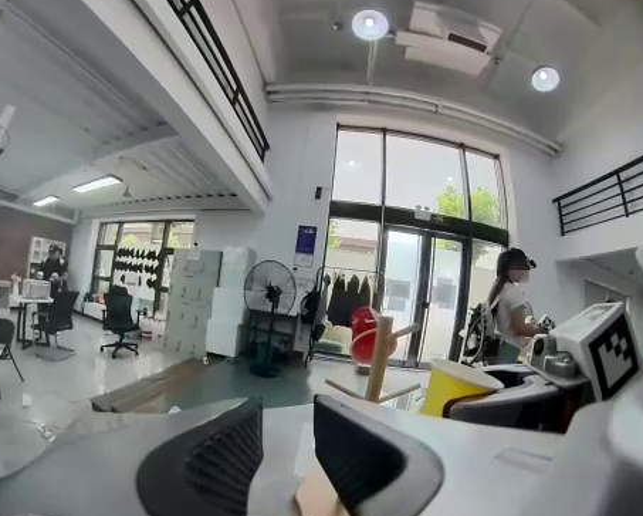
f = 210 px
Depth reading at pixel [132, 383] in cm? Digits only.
154
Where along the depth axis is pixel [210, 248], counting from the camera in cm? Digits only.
348
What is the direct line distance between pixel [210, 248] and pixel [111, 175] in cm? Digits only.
195
